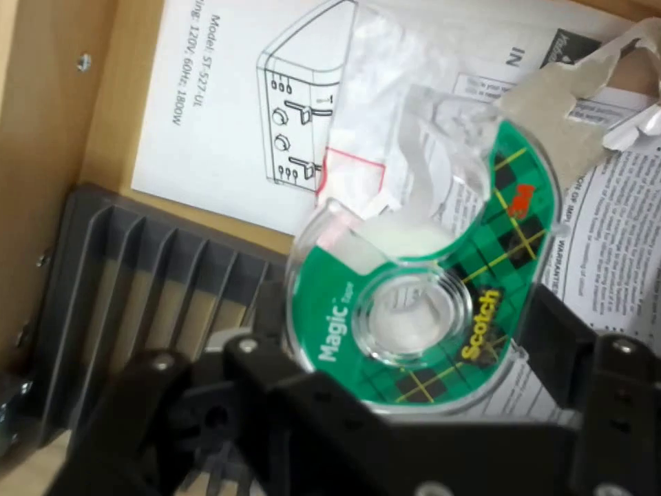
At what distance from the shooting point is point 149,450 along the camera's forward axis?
3.36 inches

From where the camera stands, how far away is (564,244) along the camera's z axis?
266mm

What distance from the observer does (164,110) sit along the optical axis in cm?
24.7

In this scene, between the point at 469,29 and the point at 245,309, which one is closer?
the point at 469,29

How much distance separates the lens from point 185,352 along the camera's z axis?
285mm

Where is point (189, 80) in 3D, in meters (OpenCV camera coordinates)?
(-0.068, -0.081, 0.241)

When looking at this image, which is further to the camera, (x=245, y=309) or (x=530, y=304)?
(x=245, y=309)

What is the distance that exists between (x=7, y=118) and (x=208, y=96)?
0.304ft

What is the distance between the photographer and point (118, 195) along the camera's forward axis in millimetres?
260

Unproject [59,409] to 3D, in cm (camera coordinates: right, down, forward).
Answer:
(-15.4, 9.2, 27.9)

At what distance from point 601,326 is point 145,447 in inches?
10.15

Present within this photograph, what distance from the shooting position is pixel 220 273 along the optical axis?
0.265 meters

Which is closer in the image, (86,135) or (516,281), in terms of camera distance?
(516,281)

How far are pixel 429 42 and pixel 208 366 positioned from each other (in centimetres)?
18.2

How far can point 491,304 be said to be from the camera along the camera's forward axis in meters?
0.161

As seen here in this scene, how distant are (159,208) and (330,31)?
0.409ft

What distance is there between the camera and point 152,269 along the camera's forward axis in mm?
264
